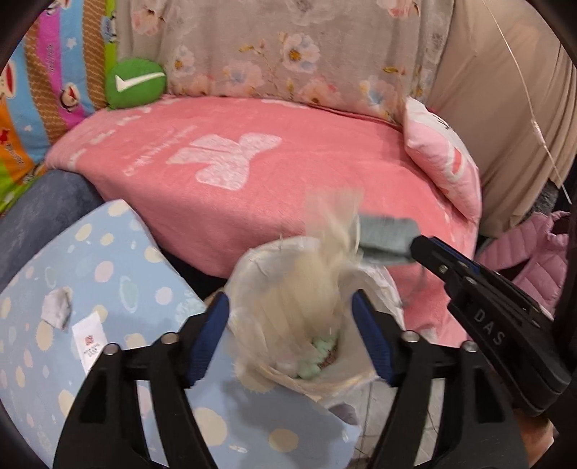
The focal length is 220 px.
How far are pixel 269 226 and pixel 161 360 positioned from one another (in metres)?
0.328

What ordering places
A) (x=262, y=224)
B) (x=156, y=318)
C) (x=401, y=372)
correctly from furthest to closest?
1. (x=262, y=224)
2. (x=156, y=318)
3. (x=401, y=372)

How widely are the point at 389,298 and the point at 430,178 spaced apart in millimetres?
483

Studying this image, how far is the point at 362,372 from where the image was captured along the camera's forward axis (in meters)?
0.240

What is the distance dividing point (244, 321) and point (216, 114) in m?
0.713

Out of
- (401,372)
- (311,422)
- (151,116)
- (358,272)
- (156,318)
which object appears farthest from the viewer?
(151,116)

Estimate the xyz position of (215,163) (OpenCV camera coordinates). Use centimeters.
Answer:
(-16.5, -15.6, 45.8)

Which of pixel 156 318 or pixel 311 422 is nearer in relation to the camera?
pixel 311 422

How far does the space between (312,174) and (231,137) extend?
0.869 feet

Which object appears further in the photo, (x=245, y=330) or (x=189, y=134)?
(x=189, y=134)

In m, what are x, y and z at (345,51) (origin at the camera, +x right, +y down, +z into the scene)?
(0.210, -0.686, 0.602)

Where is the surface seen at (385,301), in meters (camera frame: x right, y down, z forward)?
(0.151, 0.105, 0.315)

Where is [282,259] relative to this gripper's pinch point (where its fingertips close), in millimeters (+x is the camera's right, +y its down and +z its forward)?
(-10, 8, 241)

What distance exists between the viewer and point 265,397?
0.216 metres

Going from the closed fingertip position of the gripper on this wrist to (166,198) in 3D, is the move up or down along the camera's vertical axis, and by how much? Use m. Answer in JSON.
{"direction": "up", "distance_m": 0.109}

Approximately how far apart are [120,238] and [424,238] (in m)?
0.472

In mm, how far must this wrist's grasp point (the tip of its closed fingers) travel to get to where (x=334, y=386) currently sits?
184

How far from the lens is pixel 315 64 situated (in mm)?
676

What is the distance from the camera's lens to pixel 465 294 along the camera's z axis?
0.069 metres

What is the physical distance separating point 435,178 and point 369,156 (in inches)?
8.83

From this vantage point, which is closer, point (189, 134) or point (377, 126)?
point (189, 134)

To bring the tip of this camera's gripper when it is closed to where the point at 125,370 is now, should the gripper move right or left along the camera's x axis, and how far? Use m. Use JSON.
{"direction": "left", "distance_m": 0.064}

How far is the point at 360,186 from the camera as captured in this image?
1.524 ft

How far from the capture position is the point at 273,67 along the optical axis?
0.726 m

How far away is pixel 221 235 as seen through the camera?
16.77 inches

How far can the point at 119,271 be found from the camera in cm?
29.7

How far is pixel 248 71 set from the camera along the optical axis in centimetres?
76.2
